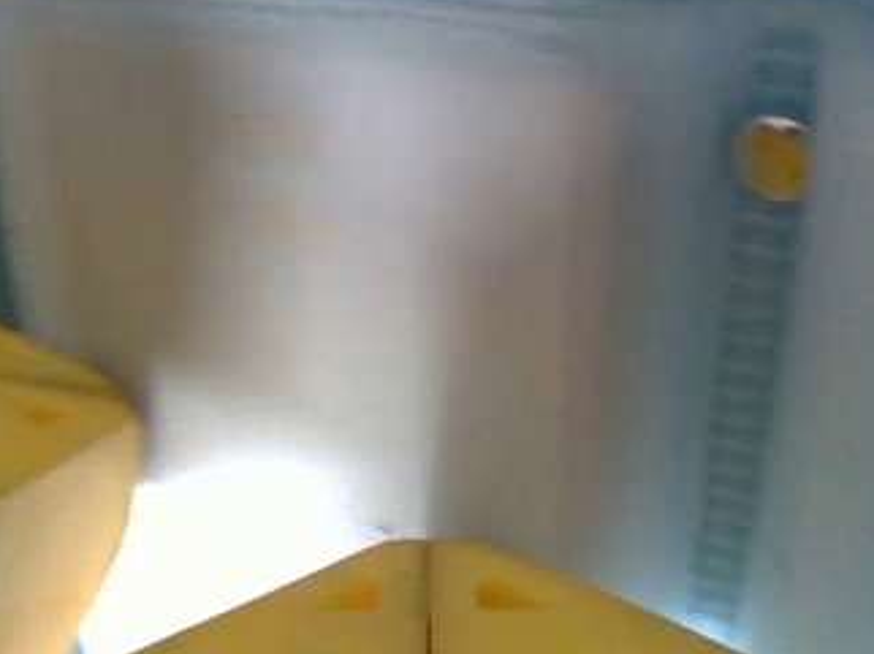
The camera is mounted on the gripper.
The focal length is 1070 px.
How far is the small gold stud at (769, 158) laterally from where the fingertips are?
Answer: Roughly 2.5 cm to the right.
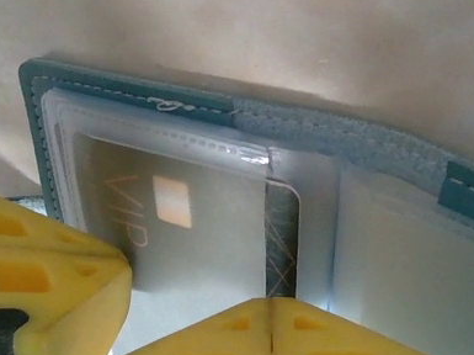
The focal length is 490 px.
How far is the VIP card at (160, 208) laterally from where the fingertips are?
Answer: Roughly 2.4 cm to the left.
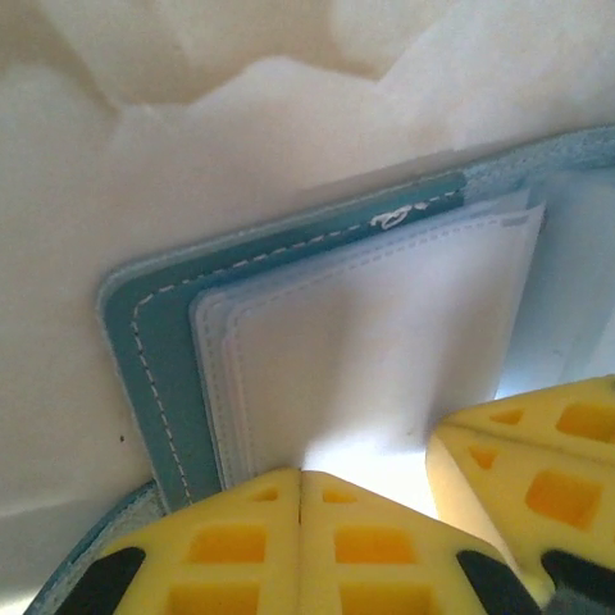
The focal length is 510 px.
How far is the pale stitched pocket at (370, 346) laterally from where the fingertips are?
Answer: Roughly 1.2 cm to the right.
